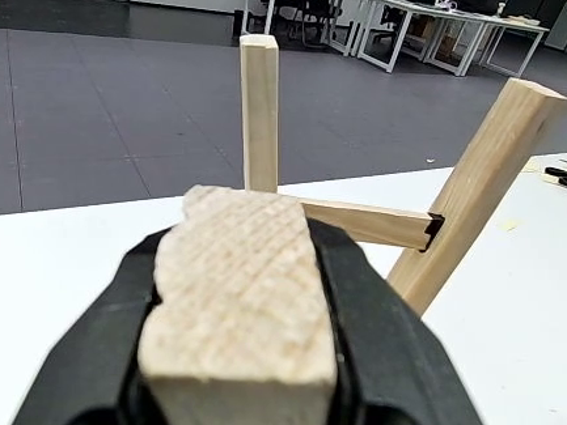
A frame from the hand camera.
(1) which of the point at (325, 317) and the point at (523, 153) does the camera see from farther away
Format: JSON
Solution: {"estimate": "point at (523, 153)"}
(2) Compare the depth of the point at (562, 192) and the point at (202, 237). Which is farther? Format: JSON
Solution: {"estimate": "point at (562, 192)"}
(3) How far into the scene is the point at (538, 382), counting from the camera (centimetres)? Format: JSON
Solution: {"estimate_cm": 35.1}
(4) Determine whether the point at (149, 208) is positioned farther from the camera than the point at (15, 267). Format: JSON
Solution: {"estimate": true}
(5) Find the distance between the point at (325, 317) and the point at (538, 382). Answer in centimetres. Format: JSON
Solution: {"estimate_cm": 38.6}
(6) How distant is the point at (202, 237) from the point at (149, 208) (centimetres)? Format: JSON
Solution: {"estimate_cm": 41.2}
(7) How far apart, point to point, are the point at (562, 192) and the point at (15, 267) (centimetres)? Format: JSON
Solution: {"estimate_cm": 85.6}
